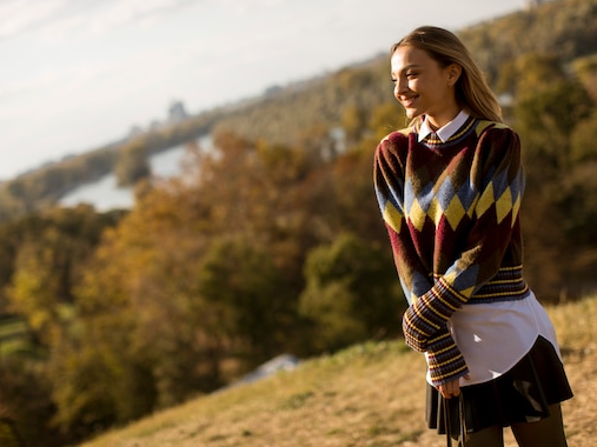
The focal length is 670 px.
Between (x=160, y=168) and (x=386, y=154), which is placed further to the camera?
(x=160, y=168)

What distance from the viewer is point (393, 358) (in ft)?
33.4

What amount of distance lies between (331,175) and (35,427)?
25408mm

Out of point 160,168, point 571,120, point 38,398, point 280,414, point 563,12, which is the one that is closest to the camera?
point 280,414

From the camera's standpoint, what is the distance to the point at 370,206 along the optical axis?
39956 mm

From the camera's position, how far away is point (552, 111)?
147 ft

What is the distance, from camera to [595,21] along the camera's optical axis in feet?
227

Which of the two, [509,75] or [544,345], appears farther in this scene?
[509,75]

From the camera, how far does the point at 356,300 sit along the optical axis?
28.1 m

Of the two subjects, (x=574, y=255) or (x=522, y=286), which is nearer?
(x=522, y=286)

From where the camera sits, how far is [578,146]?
131 ft

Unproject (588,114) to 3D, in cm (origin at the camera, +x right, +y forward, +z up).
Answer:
(1909, 4382, 718)

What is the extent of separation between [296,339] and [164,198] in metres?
18.6

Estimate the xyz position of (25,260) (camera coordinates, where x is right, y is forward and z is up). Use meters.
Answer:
(-21.62, 53.10, -2.93)

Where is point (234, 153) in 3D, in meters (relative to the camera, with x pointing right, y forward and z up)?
(-4.27, 44.87, 4.70)

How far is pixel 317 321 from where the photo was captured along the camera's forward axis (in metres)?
28.9

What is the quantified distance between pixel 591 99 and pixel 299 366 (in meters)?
39.5

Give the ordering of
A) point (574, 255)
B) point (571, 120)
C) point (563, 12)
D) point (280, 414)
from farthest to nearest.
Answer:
1. point (563, 12)
2. point (571, 120)
3. point (574, 255)
4. point (280, 414)

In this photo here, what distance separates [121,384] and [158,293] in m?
4.36

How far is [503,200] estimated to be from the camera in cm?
281

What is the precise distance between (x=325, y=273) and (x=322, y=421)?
72.5 ft

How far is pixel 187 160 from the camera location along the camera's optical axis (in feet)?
146

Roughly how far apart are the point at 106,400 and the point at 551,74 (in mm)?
50749
